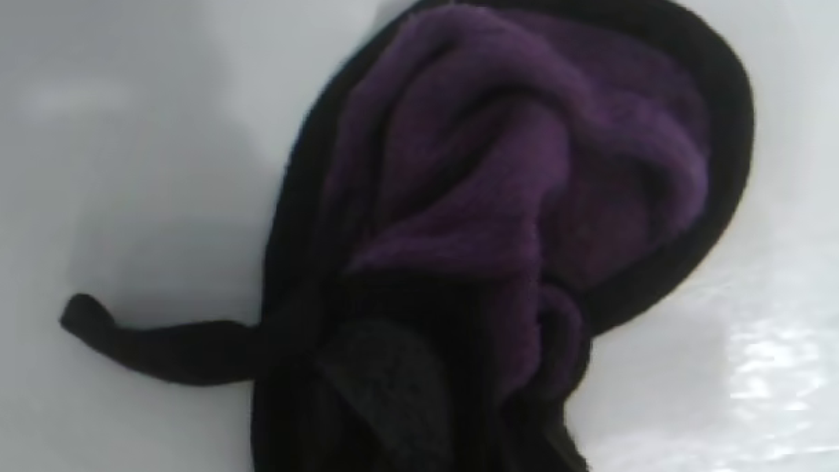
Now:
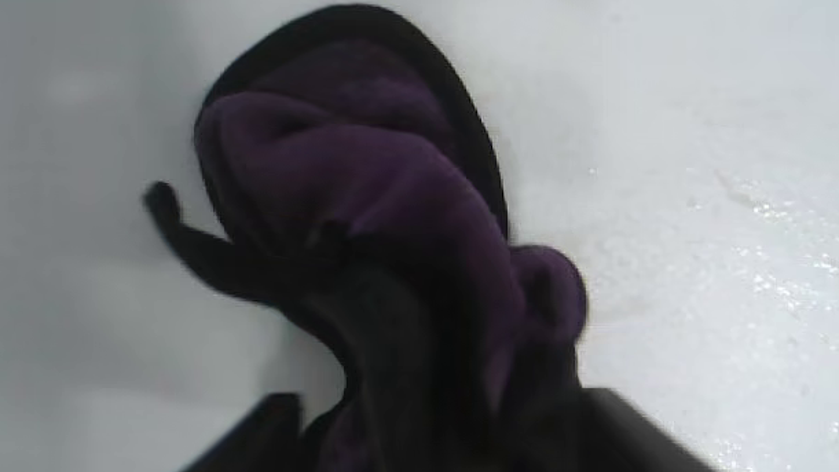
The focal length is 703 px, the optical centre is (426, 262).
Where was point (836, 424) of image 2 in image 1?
out of view
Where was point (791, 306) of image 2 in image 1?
out of view
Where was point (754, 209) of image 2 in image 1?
out of view
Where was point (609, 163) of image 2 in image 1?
out of view
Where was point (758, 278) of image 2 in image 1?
out of view
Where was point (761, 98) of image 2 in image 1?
out of view
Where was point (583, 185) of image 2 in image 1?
out of view
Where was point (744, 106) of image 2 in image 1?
out of view
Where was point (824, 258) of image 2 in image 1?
out of view
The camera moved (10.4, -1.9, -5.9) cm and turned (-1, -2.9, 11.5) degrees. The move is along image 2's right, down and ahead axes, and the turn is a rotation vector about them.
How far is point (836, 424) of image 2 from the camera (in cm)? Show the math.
Same point in image 1: out of view, so can't triangulate
Depth by eye ≈ 18.2 cm
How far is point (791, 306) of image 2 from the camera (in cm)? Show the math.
Same point in image 1: out of view, so can't triangulate
Depth by eye ≈ 17.8 cm
